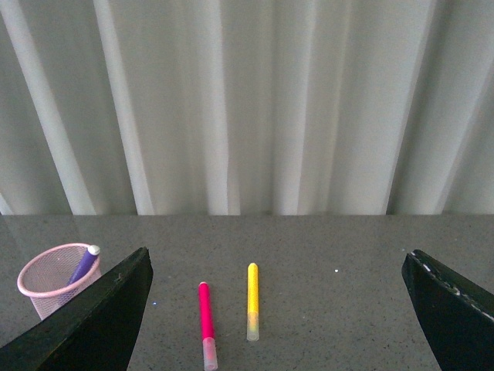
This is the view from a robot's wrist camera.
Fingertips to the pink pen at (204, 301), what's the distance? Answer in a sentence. From the fingertips, the distance to the pink pen at (204, 301) comes to 360 mm.
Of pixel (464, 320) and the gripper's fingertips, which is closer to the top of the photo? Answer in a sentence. The gripper's fingertips are closer to the top edge than pixel (464, 320).
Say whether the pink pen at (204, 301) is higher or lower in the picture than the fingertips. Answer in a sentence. The pink pen at (204, 301) is lower in the picture.
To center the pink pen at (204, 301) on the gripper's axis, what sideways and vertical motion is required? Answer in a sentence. The alignment correction needed for the pink pen at (204, 301) in the gripper frame is 68 mm left and 281 mm down.
